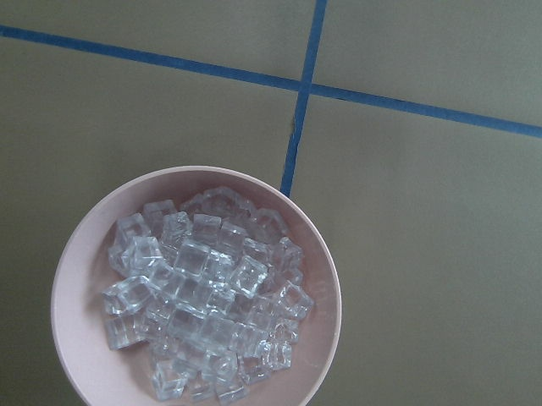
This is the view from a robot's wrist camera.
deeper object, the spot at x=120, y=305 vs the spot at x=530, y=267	The spot at x=530, y=267
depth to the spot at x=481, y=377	371 millimetres
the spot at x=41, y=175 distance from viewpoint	367 millimetres
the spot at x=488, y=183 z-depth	373 millimetres
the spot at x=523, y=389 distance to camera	372 millimetres
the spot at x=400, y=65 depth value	372 millimetres
